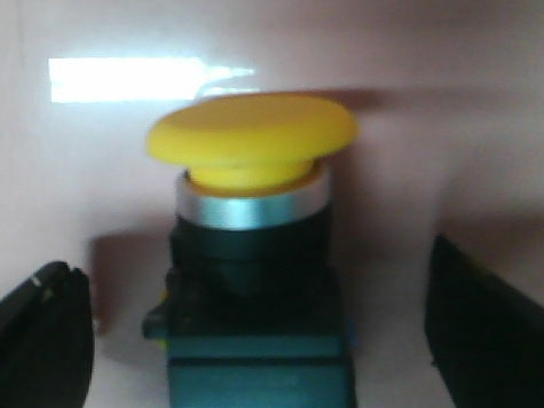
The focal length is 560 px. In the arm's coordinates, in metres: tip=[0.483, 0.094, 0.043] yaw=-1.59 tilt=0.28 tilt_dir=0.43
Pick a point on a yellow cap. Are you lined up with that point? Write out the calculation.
Yellow cap: at (243, 143)
Where the gripper would land: (258, 299)
Error right in the picture ≈ 0.001 m
Error up in the picture ≈ 0.034 m
Picture right, in the arm's axes = (cos(yaw), sin(yaw)) = (cos(-1.59), sin(-1.59)) = (-0.019, -1.000)
Picture up, in the arm's axes = (-sin(yaw), cos(yaw)) = (1.000, -0.019)
Move = error right · picture right + error up · picture up = 0.001 · (-0.019, -1.000) + 0.034 · (1.000, -0.019) = (0.034, -0.002) m
New position = tip + move = (0.483, 0.094) + (0.034, -0.002) = (0.517, 0.092) m
Distance to move = √(0.034² + (-0.002)²) = 0.034 m
Lined up (within 0.02 m)? 0.034 ≥ 0.02, so no
